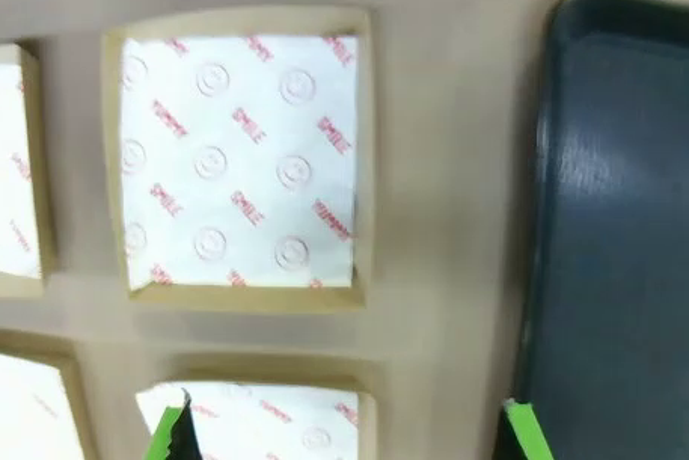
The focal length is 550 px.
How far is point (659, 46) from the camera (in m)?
0.24
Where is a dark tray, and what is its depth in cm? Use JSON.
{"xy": [668, 352], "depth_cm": 28.9}
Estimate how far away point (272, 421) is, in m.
0.32
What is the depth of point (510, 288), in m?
0.29
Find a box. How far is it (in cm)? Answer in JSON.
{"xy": [332, 27], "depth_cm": 25.1}
